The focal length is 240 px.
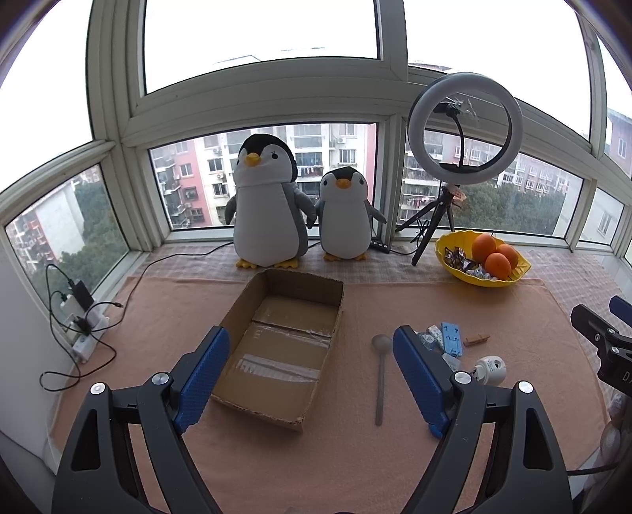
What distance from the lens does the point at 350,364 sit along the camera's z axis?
367 millimetres

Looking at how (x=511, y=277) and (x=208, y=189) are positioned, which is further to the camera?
(x=208, y=189)

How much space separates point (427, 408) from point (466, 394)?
1.6 cm

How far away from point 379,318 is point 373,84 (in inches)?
18.70

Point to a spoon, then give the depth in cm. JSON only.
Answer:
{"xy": [380, 375], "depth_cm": 34.3}

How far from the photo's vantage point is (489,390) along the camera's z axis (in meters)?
0.063

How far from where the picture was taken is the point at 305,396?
320mm

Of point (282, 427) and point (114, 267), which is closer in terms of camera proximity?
point (282, 427)

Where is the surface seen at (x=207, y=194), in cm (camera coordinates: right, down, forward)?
(-30.3, -20.1, 64.9)

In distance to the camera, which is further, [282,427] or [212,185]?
[212,185]

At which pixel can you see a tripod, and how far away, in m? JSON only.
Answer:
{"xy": [434, 225], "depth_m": 0.522}

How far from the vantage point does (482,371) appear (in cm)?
27.7

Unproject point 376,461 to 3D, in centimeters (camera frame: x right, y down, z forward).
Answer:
(8.6, 26.3, 23.4)

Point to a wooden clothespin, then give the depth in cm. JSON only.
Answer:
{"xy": [476, 339], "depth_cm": 35.9}

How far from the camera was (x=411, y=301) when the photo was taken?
0.468 metres

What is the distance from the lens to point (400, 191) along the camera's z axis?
55.6cm

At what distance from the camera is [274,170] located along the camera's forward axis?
1.554 feet

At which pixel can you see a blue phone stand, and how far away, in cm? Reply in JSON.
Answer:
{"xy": [451, 336], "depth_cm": 37.2}

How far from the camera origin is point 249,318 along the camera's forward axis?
1.428 feet

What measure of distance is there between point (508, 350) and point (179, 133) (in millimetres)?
893

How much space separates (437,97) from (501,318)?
1.492 ft
